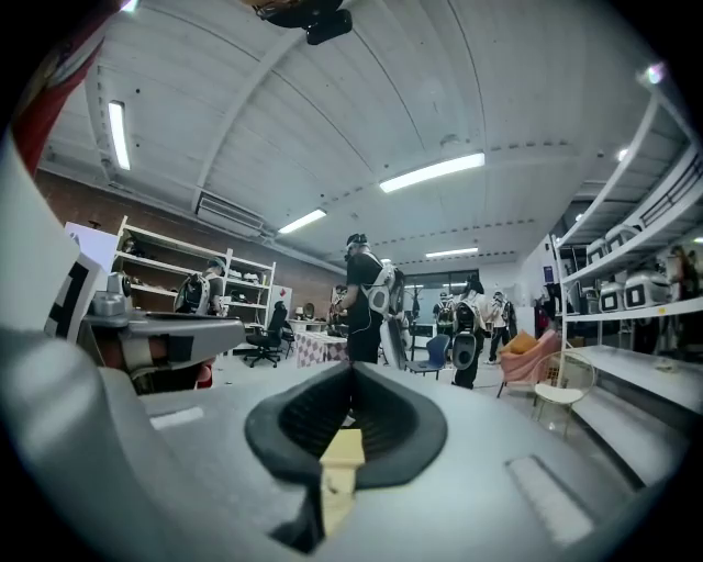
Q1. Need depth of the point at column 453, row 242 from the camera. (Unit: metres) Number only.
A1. 3.787

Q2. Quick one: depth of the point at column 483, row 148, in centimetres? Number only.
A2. 135.1

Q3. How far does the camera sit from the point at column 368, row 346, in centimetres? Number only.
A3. 123.2

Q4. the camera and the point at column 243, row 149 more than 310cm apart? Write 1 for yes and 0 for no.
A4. 0

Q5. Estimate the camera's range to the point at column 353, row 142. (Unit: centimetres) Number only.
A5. 163.1

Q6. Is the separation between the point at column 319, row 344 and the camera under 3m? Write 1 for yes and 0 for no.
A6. 1

